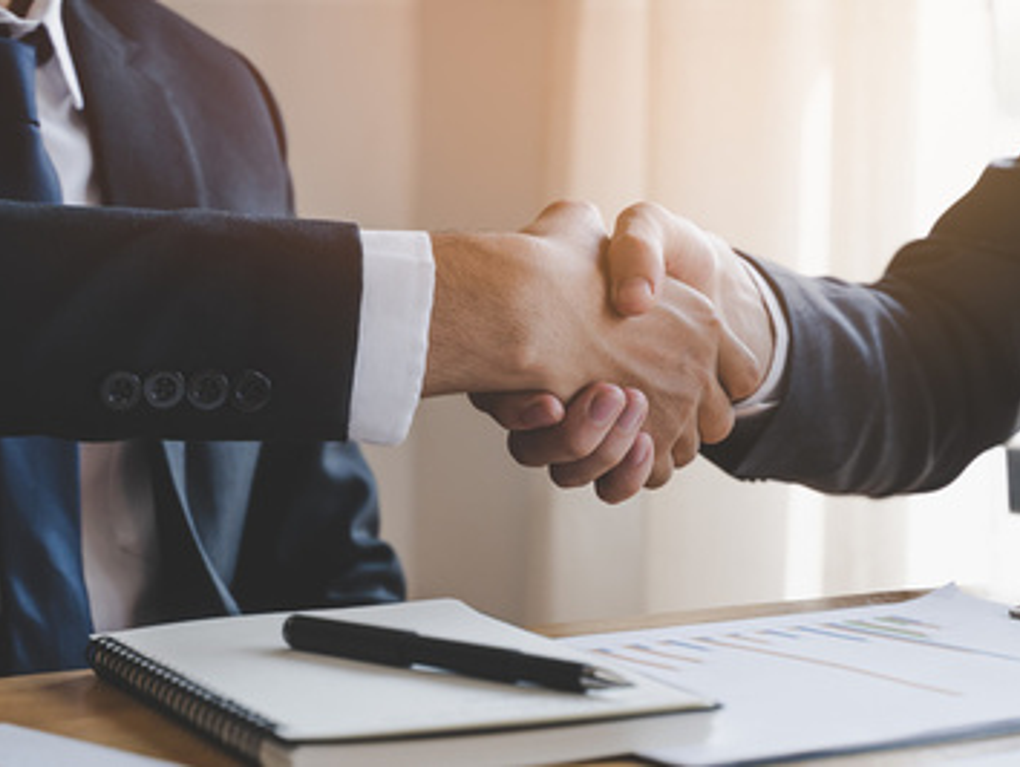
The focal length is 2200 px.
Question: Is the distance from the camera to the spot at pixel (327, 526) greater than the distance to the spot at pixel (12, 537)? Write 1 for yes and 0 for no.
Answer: 1

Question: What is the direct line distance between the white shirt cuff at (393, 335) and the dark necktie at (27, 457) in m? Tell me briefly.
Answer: About 0.30 metres apart.

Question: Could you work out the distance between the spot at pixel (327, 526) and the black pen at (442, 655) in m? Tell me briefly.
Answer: Just about 0.66 metres.

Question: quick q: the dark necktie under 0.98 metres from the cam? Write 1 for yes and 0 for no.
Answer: 0

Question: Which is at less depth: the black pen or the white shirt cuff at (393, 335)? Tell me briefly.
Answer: That's the black pen.

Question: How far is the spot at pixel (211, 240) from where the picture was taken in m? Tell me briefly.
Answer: Roughly 1.03 metres.

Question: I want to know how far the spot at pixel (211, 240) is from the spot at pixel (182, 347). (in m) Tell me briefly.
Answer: That's roughly 0.05 metres.

